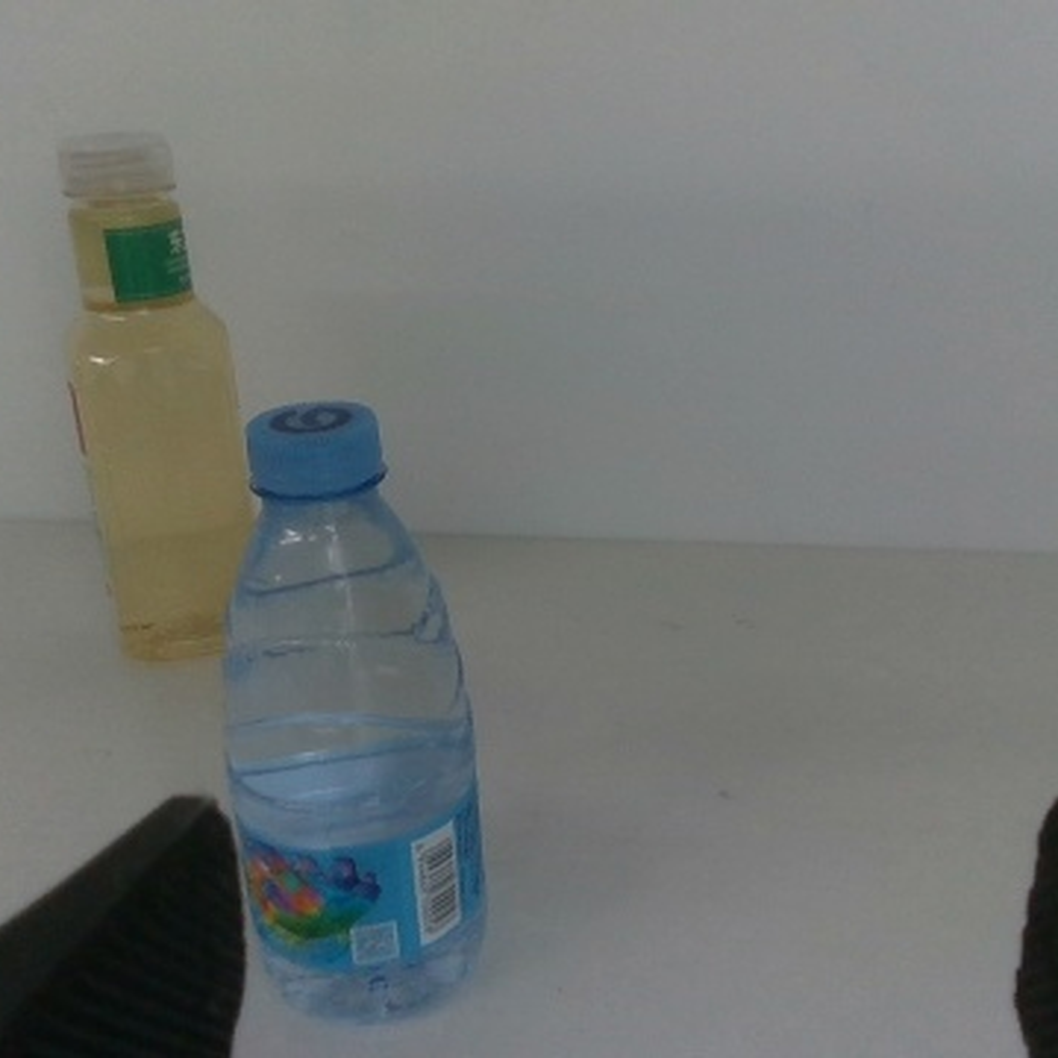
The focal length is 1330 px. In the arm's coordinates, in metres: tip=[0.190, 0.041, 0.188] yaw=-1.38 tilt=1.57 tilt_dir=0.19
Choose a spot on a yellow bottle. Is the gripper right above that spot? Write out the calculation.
Yellow bottle: pixel (151, 398)
Where the gripper would land: below the picture
Gap right in the picture ≈ -0.165 m
Gap up in the picture ≈ 0.394 m
Picture right, in the arm's axes = (cos(yaw), sin(yaw)) = (cos(-1.38), sin(-1.38)) = (0.190, -0.982)
Picture up, in the arm's axes = (-sin(yaw), cos(yaw)) = (0.982, 0.190)
Move = gap right · picture right + gap up · picture up = -0.165 · (0.190, -0.982) + 0.394 · (0.982, 0.190) = (0.356, 0.237) m
New position = tip + move = (0.190, 0.041) + (0.356, 0.237) = (0.546, 0.278) m
Length of the move = √(0.356² + 0.237²) = 0.428 m
Lined up (within 0.02 m)? 0.428 ≥ 0.02, so no
